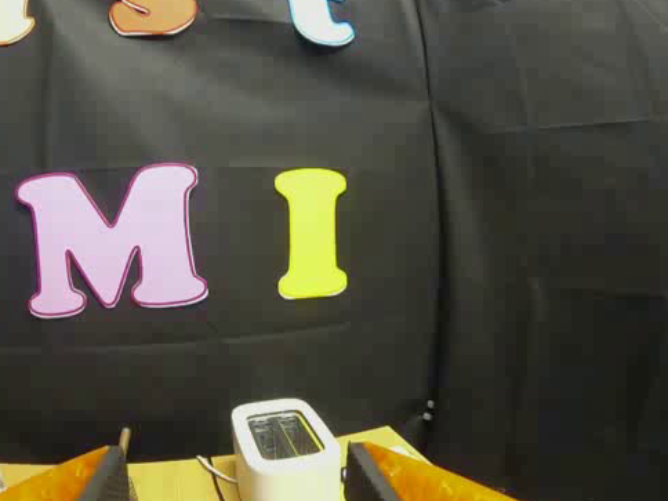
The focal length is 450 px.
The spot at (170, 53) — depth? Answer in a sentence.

The camera is 87.0 centimetres from the spot at (170, 53).

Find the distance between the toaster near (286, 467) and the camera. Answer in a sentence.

The depth is 49.4 centimetres.

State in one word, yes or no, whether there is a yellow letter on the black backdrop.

Yes

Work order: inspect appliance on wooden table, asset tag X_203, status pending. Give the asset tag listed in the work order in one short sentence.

The asset tag listed is X_203.

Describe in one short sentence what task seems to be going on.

The gripper seems to be approaching a white toaster-like appliance on a table.

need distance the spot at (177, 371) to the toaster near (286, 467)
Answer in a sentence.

It comes to 47.2 centimetres.

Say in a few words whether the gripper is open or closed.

The gripper is open.

